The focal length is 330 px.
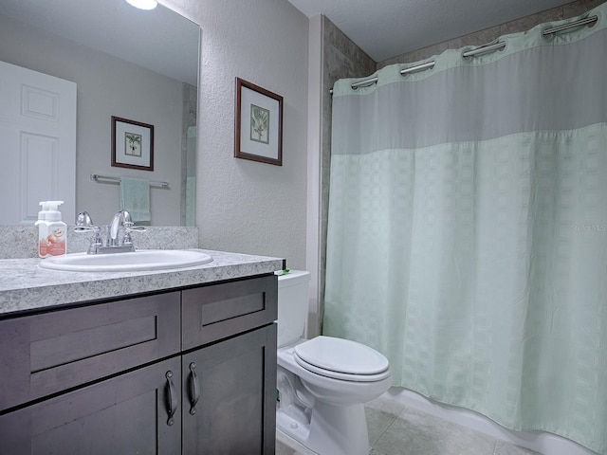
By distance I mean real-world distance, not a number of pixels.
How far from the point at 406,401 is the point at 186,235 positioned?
5.10ft

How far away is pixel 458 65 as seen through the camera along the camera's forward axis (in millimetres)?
1717

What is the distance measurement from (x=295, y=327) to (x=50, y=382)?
116cm

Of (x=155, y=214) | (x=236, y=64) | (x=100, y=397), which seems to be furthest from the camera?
(x=236, y=64)

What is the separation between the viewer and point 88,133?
1193 millimetres

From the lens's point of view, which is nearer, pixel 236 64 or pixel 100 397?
pixel 100 397

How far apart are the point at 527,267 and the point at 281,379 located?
1321 millimetres

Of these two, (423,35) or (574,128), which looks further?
(423,35)

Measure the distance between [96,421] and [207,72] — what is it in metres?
1.41

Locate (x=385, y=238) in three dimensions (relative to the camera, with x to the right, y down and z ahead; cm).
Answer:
(49, 6, 197)

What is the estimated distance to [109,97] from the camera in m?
1.25

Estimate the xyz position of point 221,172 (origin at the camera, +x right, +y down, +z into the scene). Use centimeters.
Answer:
(-40, -27, 162)

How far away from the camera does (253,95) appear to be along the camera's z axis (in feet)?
5.81

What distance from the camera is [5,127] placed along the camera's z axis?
3.37 feet

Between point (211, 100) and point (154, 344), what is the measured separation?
3.87ft

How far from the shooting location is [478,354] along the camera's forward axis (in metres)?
1.68

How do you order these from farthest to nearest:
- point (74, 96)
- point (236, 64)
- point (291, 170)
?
1. point (291, 170)
2. point (236, 64)
3. point (74, 96)

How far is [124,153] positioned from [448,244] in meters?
1.58

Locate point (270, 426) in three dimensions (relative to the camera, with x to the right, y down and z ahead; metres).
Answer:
(-0.11, 0.67, 1.11)

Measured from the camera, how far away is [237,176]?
67.0 inches

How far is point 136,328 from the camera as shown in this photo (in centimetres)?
77

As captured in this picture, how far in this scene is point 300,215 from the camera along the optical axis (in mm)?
2139
